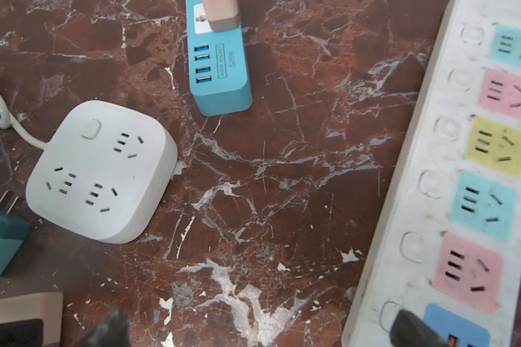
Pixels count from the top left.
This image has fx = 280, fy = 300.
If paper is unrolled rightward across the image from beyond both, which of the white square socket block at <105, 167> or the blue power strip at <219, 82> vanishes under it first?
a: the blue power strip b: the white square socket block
b: the white square socket block
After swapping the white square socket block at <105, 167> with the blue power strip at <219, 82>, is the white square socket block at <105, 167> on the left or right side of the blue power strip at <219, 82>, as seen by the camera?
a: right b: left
a: right
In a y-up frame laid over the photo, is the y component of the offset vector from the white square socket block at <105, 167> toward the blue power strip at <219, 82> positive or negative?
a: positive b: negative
a: positive
